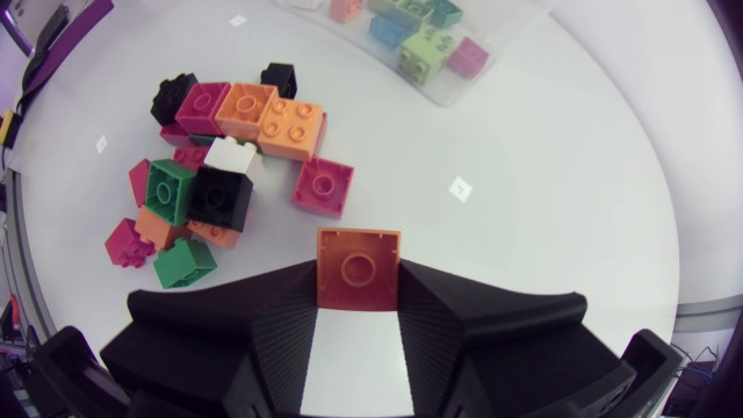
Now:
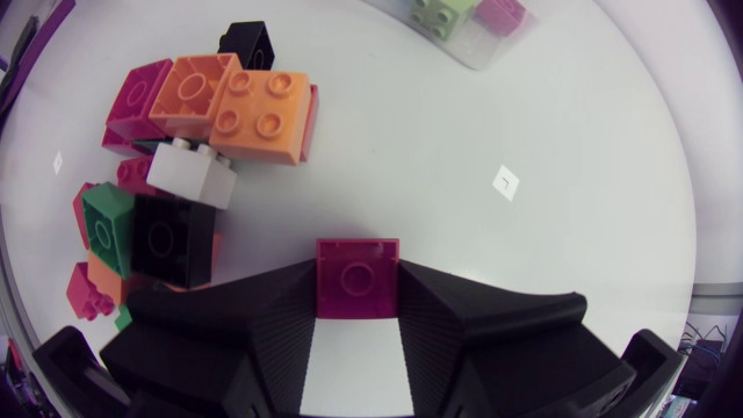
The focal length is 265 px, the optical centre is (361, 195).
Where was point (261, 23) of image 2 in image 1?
[291, 66]
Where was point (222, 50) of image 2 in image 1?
[264, 82]
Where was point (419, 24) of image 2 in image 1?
[403, 72]
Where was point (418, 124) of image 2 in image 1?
[395, 145]
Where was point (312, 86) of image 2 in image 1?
[324, 113]
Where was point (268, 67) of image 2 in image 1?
[293, 97]
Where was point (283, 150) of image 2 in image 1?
[304, 149]
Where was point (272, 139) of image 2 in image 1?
[298, 142]
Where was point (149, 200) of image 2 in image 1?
[210, 170]
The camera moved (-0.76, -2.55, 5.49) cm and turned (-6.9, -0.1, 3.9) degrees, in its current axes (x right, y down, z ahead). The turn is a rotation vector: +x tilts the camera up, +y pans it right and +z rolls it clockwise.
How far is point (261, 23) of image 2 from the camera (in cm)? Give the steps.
In image 1: (291, 66)
Lens distortion: too large to triangulate
Depth by eye: about 10.3 cm
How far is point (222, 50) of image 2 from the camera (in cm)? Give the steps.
In image 1: (264, 82)
Lens distortion: too large to triangulate
Depth by eye: about 9.8 cm
